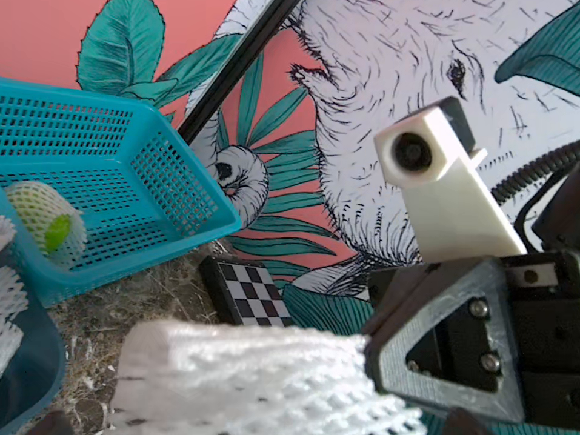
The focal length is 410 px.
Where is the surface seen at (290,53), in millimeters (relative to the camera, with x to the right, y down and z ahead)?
(-4, -299, 779)

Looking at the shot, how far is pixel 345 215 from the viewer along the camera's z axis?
76.4 cm

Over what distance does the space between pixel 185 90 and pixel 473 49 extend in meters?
0.508

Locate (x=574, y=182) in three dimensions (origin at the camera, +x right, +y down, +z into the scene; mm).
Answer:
(157, -19, 243)

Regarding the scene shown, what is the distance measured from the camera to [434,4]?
2.205 ft

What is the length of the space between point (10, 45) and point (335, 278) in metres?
0.613

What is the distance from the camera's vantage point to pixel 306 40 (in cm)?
76.3

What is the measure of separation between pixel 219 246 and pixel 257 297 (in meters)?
0.127

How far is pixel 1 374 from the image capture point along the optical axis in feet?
1.043

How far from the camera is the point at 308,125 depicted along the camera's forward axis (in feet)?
2.549

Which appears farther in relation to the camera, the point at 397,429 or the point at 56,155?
the point at 56,155

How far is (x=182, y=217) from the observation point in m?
0.658

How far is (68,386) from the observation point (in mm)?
392

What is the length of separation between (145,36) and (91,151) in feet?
0.620

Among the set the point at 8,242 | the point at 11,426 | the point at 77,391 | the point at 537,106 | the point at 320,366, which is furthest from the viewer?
the point at 537,106

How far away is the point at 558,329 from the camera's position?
187mm

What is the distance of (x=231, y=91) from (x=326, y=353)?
0.764m

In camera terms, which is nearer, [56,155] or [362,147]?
[56,155]

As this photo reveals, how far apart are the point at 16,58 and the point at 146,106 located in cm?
20.2

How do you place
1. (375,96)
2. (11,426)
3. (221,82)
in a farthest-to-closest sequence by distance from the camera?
1. (221,82)
2. (375,96)
3. (11,426)

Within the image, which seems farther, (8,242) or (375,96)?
(375,96)

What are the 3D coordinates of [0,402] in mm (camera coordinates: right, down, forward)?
(-246, 147, 332)

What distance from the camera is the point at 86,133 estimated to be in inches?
22.84
